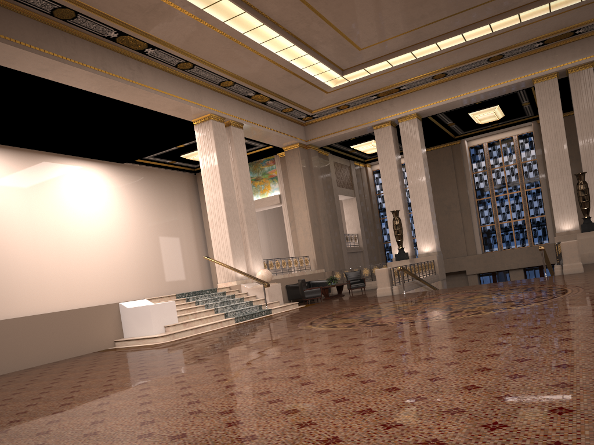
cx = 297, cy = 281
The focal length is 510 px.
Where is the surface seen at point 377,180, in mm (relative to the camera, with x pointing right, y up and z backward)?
(4399, 5475, -27782)

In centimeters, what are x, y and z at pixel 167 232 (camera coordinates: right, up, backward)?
(-550, 208, -2170)

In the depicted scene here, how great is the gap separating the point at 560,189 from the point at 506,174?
7.91m

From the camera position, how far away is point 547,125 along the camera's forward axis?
1719 centimetres

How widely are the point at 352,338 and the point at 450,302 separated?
386cm

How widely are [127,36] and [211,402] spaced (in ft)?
36.2

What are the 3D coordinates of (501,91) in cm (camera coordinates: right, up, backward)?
(726, 672, -1813)

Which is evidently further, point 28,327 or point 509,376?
point 28,327

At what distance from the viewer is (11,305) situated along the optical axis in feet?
50.6

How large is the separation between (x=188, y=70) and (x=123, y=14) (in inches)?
128

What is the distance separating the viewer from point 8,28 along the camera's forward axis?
10.2 meters

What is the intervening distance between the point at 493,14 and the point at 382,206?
45.4 ft

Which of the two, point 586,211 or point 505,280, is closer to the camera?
point 586,211

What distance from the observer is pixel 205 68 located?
47.8 feet

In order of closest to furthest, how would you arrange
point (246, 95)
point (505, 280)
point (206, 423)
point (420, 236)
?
point (206, 423)
point (246, 95)
point (420, 236)
point (505, 280)

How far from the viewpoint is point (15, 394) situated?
6.42 m

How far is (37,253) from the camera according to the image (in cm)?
1640

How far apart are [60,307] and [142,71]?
8.18 meters

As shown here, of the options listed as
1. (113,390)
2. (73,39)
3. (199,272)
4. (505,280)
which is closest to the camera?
(113,390)

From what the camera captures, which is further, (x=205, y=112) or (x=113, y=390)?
(x=205, y=112)

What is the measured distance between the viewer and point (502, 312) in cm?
723

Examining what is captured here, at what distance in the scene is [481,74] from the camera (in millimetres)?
17880

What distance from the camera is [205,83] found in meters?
15.6
